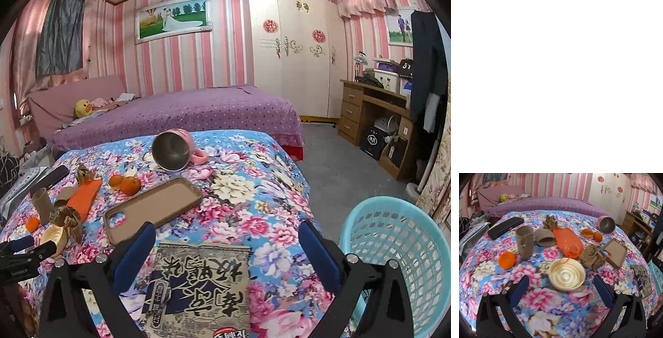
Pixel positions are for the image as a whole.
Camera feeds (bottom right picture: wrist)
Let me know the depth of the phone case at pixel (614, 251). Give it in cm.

Roughly 20.2cm from the viewpoint.

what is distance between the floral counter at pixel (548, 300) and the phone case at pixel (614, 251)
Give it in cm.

Estimated: 22.3cm.

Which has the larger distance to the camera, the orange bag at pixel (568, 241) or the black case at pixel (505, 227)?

The black case is farther.

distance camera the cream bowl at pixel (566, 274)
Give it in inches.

Looks like 5.0in.

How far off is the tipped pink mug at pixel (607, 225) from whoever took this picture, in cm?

About 30.6cm.

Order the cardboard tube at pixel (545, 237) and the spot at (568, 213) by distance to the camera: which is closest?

The cardboard tube at pixel (545, 237).

